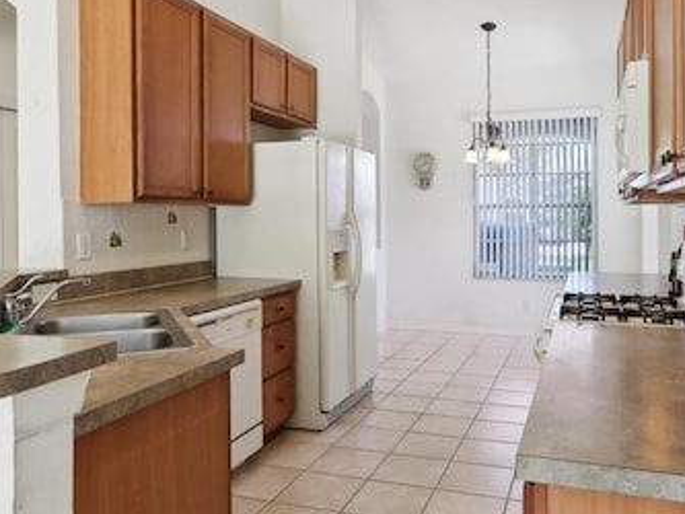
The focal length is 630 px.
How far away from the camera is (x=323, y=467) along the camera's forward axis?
3276 mm

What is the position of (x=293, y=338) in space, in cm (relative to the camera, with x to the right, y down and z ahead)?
(-28, 48, 384)

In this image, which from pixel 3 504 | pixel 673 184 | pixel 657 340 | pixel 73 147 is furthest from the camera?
pixel 73 147

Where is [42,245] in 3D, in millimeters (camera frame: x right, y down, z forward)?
(-1311, -56, 2893)

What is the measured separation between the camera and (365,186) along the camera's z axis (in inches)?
171

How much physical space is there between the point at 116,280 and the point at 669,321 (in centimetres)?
249

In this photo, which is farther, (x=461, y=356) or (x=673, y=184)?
(x=461, y=356)

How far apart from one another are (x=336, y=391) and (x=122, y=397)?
268 centimetres

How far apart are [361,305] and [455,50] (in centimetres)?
315

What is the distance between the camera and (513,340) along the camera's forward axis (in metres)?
6.44

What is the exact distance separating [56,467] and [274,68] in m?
3.43

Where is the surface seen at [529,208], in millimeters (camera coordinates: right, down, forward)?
(2035, -527, 6658)

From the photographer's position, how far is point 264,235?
12.8ft

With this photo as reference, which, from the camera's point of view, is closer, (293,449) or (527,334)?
(293,449)

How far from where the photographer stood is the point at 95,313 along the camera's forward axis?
258 centimetres

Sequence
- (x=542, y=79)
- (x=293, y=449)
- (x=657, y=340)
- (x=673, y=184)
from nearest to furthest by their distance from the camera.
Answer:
(x=673, y=184)
(x=657, y=340)
(x=293, y=449)
(x=542, y=79)

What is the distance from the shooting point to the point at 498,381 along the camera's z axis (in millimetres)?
4903

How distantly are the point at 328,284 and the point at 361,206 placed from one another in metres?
0.71

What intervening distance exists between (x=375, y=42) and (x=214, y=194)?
3216 mm

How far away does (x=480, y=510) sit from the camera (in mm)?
2750

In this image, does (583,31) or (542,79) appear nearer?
(583,31)

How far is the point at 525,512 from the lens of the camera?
1.08 meters

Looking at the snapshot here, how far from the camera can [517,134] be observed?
6.65m
